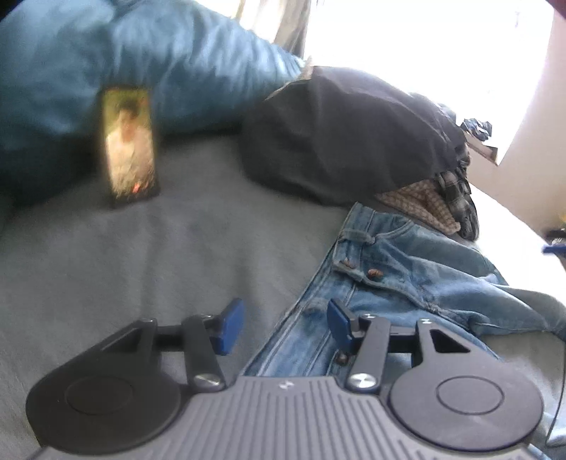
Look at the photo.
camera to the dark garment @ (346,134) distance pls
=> Maybe 41.3 cm.
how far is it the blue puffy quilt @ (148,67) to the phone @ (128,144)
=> It's about 12.3 cm.
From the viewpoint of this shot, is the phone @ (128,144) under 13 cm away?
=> No
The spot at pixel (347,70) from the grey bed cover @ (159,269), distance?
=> Somewhere around 52.6 cm.
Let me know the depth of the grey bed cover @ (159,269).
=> Somewhere near 24.9 cm.
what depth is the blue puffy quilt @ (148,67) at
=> 27.9 cm.
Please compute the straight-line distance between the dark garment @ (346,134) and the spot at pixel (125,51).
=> About 36.8 cm.
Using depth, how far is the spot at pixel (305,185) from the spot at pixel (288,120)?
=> Around 12.1 cm.
